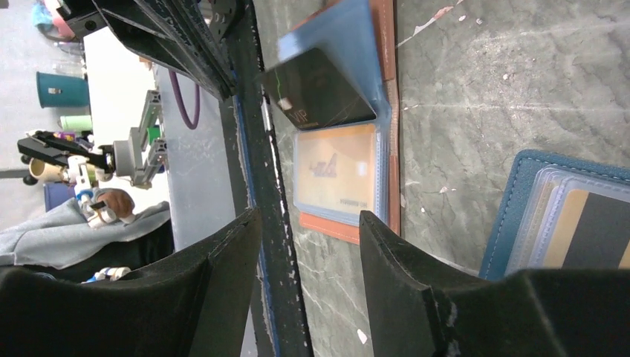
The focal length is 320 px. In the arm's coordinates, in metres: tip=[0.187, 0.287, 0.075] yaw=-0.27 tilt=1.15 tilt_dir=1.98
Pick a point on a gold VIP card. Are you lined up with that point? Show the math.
Gold VIP card: pixel (335, 152)
Where the gripper would land, going straight down: (399, 204)
Error right in the image ≈ -0.046 m
Error up in the image ≈ 0.030 m
Image right, in the arm's axes = (cos(yaw), sin(yaw)) = (cos(-0.27), sin(-0.27)) = (0.964, -0.267)
Image up, in the arm's axes = (-sin(yaw), cos(yaw)) = (0.267, 0.964)
Move = error right · image right + error up · image up = -0.046 · (0.964, -0.267) + 0.030 · (0.267, 0.964) = (-0.036, 0.041) m
Target = tip + move = (0.187, 0.287) + (-0.036, 0.041) = (0.151, 0.328) m
Distance to move = √((-0.036)² + 0.041²) = 0.055 m
Lined up (within 0.02 m)? 0.055 ≥ 0.02, so no
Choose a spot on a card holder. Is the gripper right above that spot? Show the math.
Card holder: pixel (532, 160)
Where the gripper would land, going straight down: (399, 204)
Error right in the image ≈ 0.068 m
Error up in the image ≈ 0.027 m
Image right, in the arm's axes = (cos(yaw), sin(yaw)) = (cos(-0.27), sin(-0.27)) = (0.964, -0.267)
Image up, in the arm's axes = (-sin(yaw), cos(yaw)) = (0.267, 0.964)
Move = error right · image right + error up · image up = 0.068 · (0.964, -0.267) + 0.027 · (0.267, 0.964) = (0.073, 0.008) m
Target = tip + move = (0.187, 0.287) + (0.073, 0.008) = (0.260, 0.295) m
Distance to move = √(0.073² + 0.008²) = 0.073 m
Lined up (within 0.02 m)? 0.073 ≥ 0.02, so no
